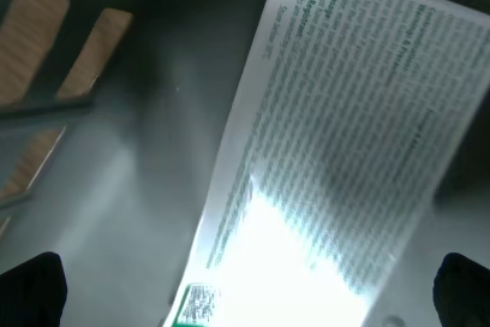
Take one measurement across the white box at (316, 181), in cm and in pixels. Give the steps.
Actual size ≈ 6.3 cm
Edge pixels: (220, 149), (421, 216)
Size in the image = √((421 - 220)² + (216 - 149)²) = 212 px
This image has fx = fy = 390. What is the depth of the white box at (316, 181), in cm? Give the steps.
Depth = focal length × actual size / size in the image = 390 × 6.3 / 212 = 11.6 cm
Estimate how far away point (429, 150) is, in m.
0.11
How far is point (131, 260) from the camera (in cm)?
13.7
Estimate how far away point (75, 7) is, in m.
0.08
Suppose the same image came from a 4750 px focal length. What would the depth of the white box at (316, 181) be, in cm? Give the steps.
Depth = focal length × actual size / size in the image = 4750 × 6.3 / 212 = 141.2 cm
